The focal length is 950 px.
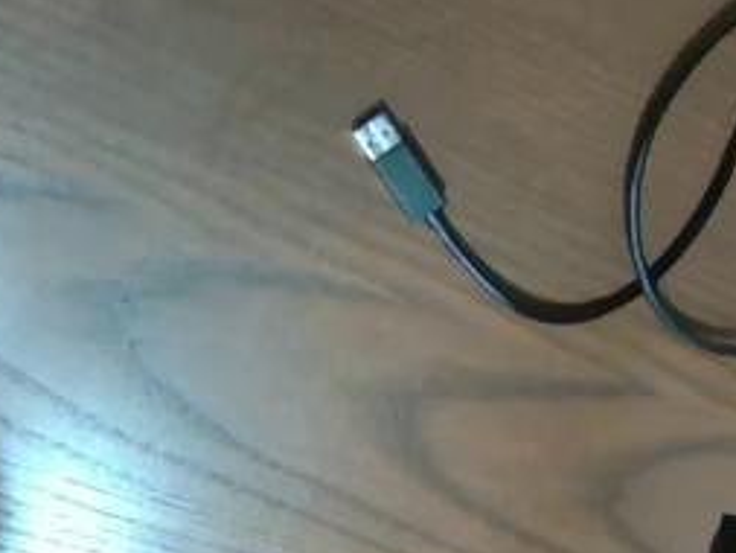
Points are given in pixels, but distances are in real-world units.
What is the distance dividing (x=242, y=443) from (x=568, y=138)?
16.0 centimetres

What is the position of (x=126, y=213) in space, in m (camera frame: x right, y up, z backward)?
(-0.080, 0.021, -0.307)

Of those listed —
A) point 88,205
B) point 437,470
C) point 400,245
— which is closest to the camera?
point 88,205

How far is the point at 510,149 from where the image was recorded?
0.336 m

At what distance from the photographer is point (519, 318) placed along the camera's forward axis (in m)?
0.356

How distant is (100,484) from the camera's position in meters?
0.331

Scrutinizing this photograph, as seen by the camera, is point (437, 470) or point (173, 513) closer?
point (173, 513)

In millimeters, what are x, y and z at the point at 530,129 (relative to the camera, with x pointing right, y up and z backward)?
(56, 52, -336)

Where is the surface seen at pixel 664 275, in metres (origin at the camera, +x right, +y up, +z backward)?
(0.111, 0.001, -0.367)

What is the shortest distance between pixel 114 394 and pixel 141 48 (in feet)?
0.388

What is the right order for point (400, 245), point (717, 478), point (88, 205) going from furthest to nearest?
point (717, 478), point (400, 245), point (88, 205)

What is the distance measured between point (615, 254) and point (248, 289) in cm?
13.7

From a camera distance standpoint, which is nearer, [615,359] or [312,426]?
[312,426]

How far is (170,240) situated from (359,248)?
0.066m

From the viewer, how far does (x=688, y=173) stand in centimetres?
35.8

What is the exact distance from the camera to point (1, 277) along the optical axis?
11.88 inches

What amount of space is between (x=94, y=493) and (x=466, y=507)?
14.1 centimetres

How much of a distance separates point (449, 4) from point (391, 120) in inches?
1.71

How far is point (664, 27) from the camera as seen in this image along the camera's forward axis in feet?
1.112

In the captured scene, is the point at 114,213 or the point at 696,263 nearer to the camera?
the point at 114,213

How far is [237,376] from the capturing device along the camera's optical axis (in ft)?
1.093

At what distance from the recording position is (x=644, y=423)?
38.4cm

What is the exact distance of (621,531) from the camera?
1.298 ft
